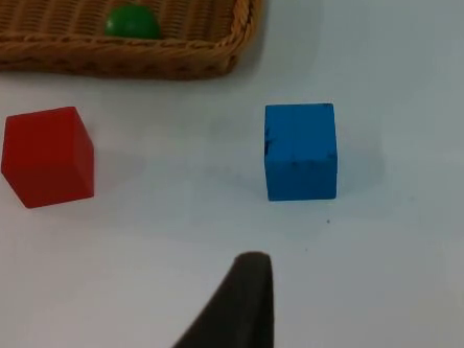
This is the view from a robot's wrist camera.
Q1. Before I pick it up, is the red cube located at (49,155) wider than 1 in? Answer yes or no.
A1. yes

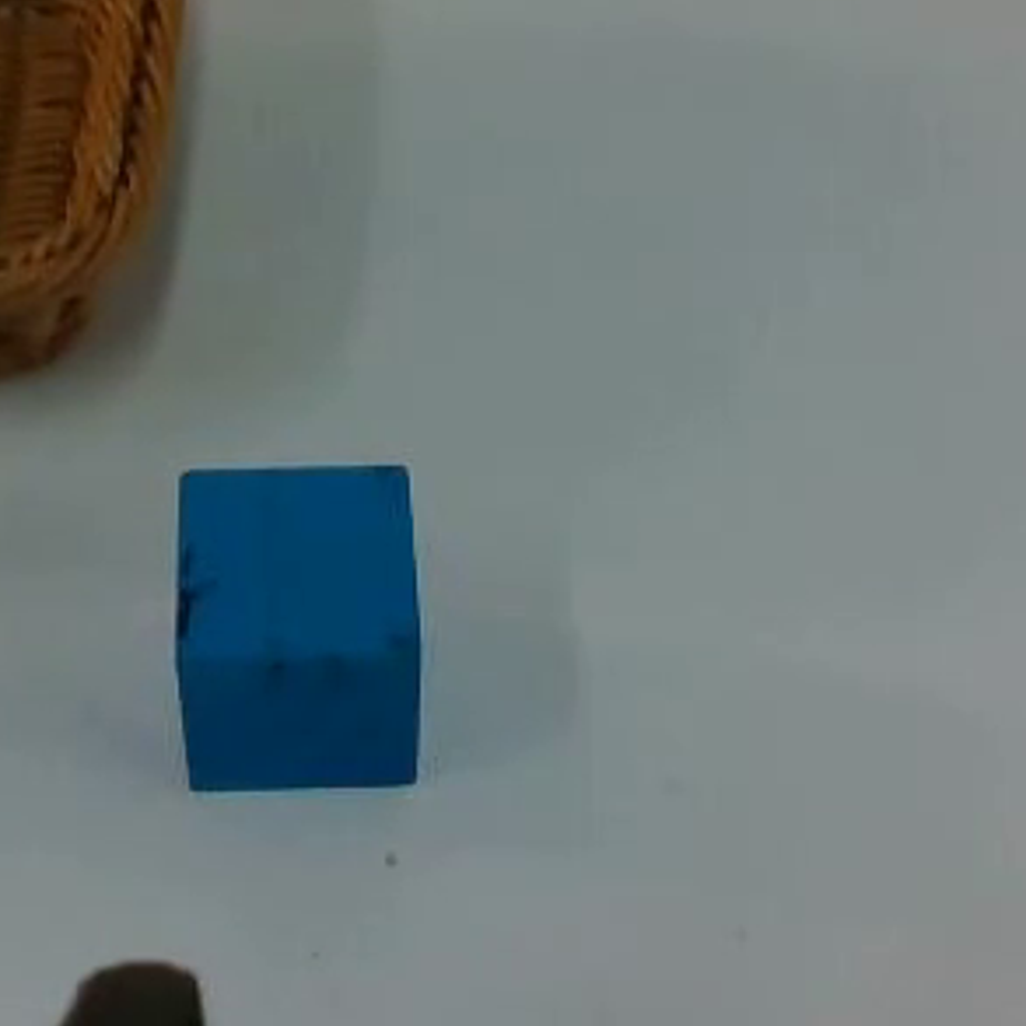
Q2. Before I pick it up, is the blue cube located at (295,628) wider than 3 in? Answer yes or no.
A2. no

